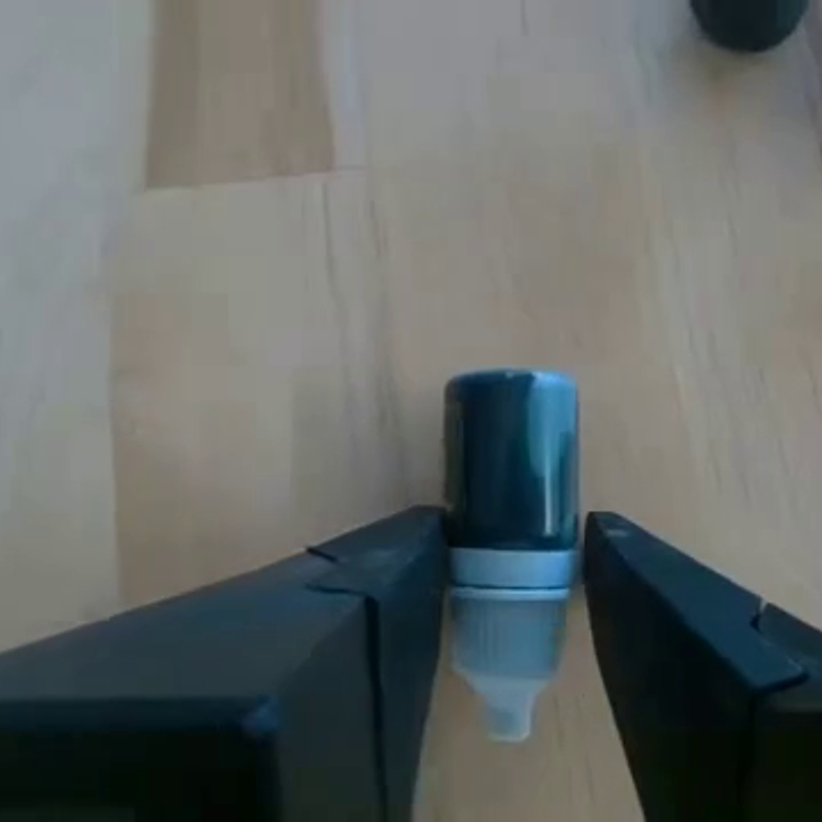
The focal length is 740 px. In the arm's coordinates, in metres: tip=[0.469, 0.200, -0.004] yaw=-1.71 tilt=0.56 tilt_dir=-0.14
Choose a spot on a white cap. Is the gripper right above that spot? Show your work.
White cap: pixel (508, 617)
Going straight down, the gripper lands at: (524, 539)
Gap right in the picture ≈ -0.004 m
Gap up in the picture ≈ -0.011 m
Picture right, in the arm's axes = (cos(yaw), sin(yaw)) = (cos(-1.71), sin(-1.71)) = (-0.139, -0.990)
Picture up, in the arm's axes = (-sin(yaw), cos(yaw)) = (0.990, -0.139)
Move = gap right × picture right + gap up × picture up = -0.004 × (-0.139, -0.990) + (-0.011) × (0.990, -0.139) = (-0.010, 0.005) m
New position = tip + move = (0.469, 0.200) + (-0.010, 0.005) = (0.459, 0.205) m
Distance to move = √((-0.010)² + 0.005²) = 0.011 m
Lined up (within 0.02 m)? 0.011 < 0.02, so yes
